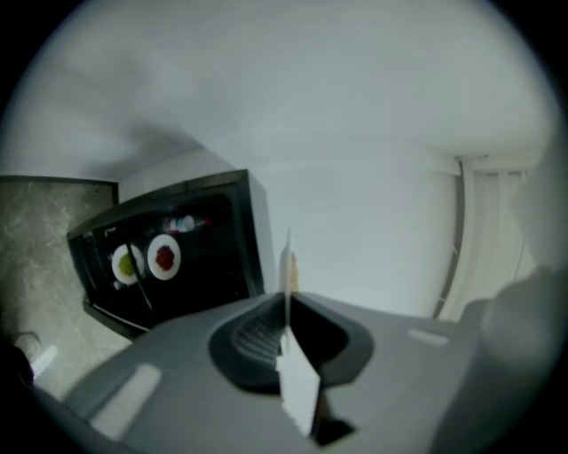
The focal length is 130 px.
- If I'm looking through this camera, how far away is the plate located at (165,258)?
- 36.9 cm
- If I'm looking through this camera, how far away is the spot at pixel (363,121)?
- 43.4 cm
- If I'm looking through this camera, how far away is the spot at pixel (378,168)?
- 59.4 cm
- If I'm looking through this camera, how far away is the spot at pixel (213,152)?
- 52.3 cm
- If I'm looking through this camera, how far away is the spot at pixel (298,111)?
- 38.5 cm
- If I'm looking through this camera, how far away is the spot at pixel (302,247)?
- 63.6 cm
